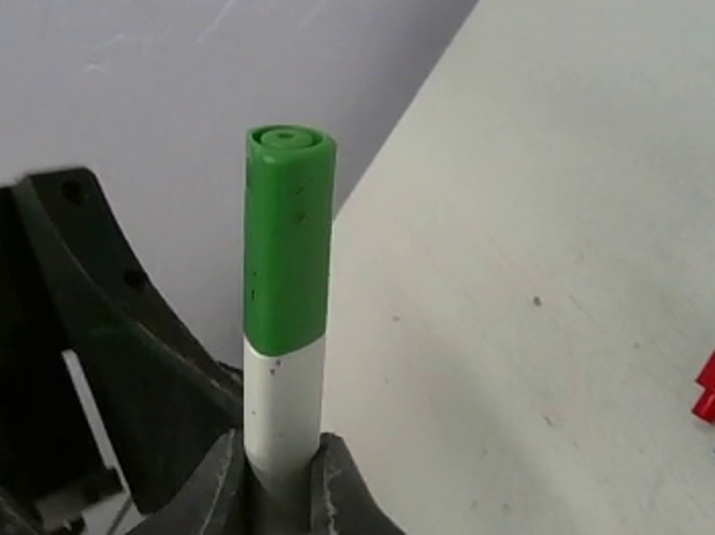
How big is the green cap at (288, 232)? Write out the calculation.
True span ≈ 3.1 cm
Edges: (285, 354), (291, 128)
Span in the image = √((291 − 285)² + (354 − 128)²) = 226 px
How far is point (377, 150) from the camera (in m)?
0.656
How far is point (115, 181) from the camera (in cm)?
62.1
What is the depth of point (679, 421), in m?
0.311
